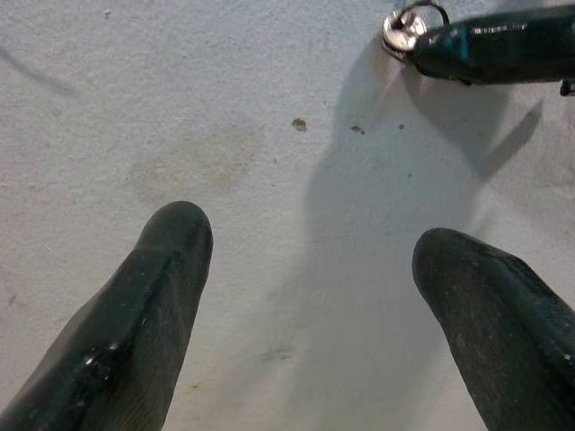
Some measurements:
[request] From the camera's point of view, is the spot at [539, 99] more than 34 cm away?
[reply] Nope
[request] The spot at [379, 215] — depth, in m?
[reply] The camera is 0.238 m from the spot at [379, 215].
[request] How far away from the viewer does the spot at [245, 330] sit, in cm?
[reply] Maybe 27.0 cm.
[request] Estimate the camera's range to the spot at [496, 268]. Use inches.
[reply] Looks like 2.9 in.
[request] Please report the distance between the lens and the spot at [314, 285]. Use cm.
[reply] Maybe 25.9 cm.
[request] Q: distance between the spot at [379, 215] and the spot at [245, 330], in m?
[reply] 0.131 m
